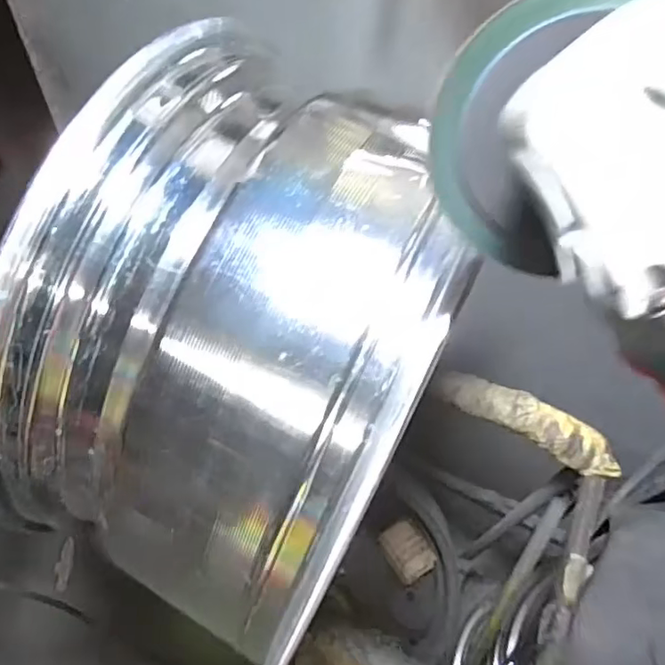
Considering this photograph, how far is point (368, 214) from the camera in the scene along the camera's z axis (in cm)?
31.4

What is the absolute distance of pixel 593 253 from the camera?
6.05 inches

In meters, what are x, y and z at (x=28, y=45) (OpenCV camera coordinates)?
(-0.492, -0.460, 0.821)

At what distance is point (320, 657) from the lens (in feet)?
1.816

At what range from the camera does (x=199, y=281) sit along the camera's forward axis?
302mm

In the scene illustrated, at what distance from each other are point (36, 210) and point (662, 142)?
0.952 feet

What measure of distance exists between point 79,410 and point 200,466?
0.101m

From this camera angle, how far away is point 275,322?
294mm

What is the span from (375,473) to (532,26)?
0.608 feet

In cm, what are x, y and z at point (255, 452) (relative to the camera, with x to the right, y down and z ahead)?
(-4.5, 6.2, 29.5)

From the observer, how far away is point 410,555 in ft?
3.212

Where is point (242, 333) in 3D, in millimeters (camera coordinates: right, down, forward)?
(-52, 0, 294)

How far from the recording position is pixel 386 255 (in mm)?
305

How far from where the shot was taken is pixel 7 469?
1.172ft

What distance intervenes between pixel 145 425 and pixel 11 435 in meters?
0.108

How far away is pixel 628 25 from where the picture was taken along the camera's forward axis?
0.509ft
